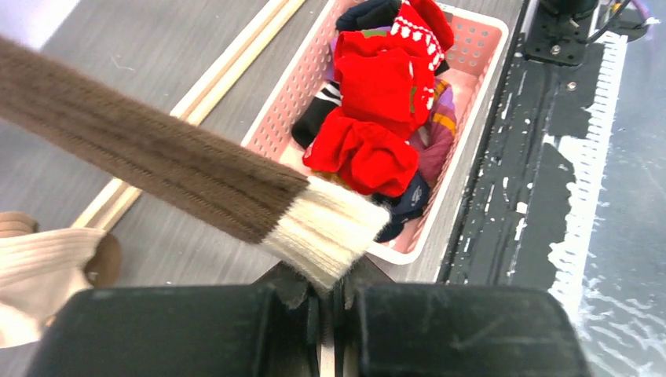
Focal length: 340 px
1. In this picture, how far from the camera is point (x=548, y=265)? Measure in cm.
35.9
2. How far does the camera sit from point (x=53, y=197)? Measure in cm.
46.1
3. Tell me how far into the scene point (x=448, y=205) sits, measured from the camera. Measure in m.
0.397
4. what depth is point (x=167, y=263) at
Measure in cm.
41.0
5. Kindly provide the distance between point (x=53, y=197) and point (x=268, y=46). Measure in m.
0.367
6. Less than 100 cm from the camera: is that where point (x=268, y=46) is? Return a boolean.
true
